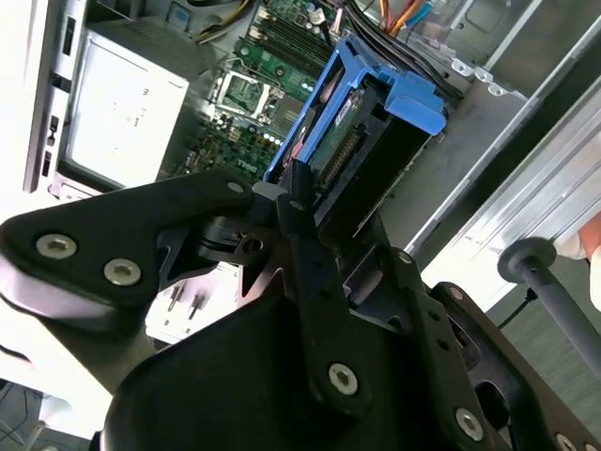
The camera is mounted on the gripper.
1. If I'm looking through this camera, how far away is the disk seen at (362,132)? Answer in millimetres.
125 mm
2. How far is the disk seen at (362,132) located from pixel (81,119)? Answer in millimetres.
276 mm
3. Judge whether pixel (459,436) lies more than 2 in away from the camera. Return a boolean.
True
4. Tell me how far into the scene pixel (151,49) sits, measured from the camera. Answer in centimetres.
30.3 cm
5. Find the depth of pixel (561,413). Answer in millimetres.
85 mm
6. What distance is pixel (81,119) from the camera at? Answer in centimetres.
30.5 cm
